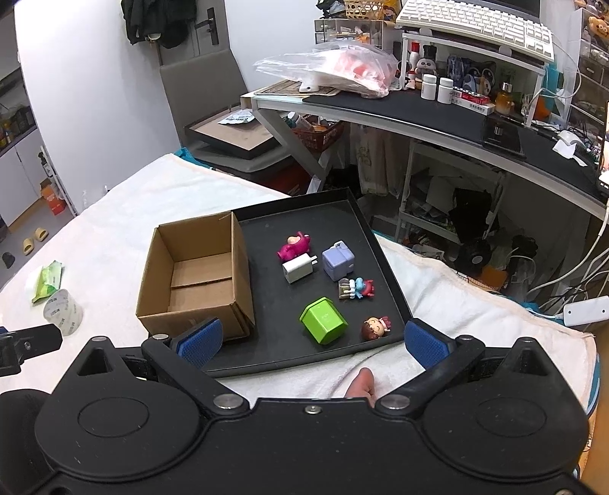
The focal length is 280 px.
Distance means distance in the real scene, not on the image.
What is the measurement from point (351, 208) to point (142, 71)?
1.69 meters

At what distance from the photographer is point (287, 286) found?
1.535ft

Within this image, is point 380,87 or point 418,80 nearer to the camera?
point 380,87

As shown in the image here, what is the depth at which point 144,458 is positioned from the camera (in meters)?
0.03

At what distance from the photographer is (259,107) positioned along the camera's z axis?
1.917 feet

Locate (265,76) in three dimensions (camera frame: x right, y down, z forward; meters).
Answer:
(-0.202, -0.738, 1.028)

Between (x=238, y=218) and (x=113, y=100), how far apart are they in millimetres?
1488

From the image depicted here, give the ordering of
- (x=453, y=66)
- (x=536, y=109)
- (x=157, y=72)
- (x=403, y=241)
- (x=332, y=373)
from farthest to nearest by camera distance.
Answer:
1. (x=157, y=72)
2. (x=403, y=241)
3. (x=453, y=66)
4. (x=536, y=109)
5. (x=332, y=373)

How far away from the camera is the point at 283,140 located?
2.383 ft

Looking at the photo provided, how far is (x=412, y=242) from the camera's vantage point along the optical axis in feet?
3.31

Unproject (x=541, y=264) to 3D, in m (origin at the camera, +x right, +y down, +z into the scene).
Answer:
(0.815, 0.051, 0.775)

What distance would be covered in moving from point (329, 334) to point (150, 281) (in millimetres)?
284

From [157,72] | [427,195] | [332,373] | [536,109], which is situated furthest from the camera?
[157,72]

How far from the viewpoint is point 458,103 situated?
48.6cm

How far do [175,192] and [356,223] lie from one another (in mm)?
498

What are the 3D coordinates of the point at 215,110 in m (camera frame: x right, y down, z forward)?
(-0.405, -0.579, 1.018)

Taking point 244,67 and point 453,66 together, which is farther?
point 244,67

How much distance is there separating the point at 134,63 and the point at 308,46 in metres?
1.21

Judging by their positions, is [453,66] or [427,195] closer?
[453,66]

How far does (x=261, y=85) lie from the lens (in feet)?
3.51

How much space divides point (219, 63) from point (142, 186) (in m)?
0.65

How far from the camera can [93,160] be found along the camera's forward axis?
127.6cm

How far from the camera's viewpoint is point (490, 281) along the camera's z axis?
74.3 centimetres
